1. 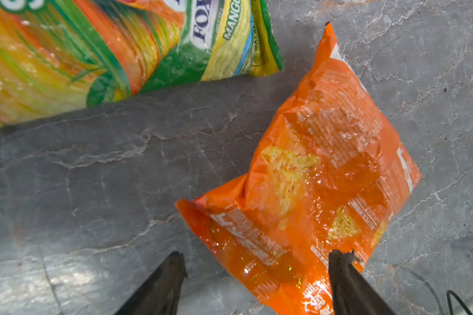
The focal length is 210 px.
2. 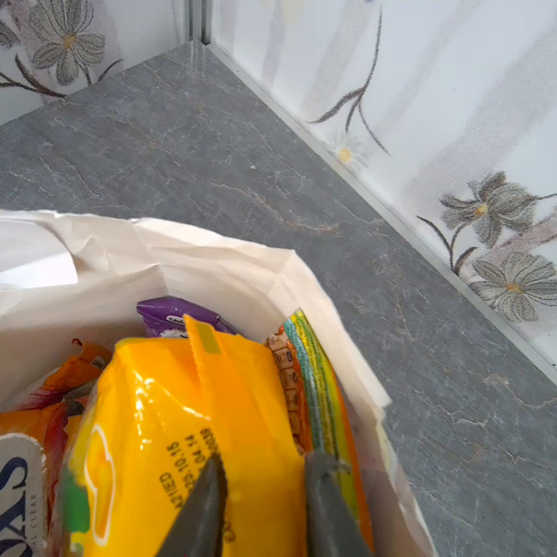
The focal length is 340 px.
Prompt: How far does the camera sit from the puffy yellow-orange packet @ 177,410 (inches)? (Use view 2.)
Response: about 3.8 inches

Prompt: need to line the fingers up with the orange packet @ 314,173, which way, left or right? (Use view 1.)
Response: right

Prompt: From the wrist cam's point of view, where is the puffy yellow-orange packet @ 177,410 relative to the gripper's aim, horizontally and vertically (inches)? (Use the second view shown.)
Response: left 0.9 inches / up 0.5 inches

